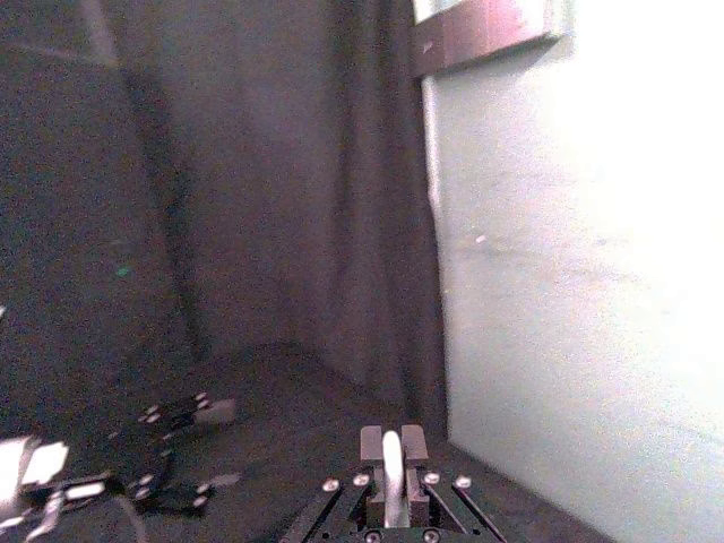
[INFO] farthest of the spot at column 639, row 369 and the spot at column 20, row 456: the spot at column 639, row 369
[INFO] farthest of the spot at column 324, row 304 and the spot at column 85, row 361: the spot at column 324, row 304
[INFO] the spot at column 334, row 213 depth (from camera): 86 cm
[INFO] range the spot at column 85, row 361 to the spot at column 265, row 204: 41 cm
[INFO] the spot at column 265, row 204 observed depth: 82 cm
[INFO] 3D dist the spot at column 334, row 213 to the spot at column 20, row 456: 62 cm
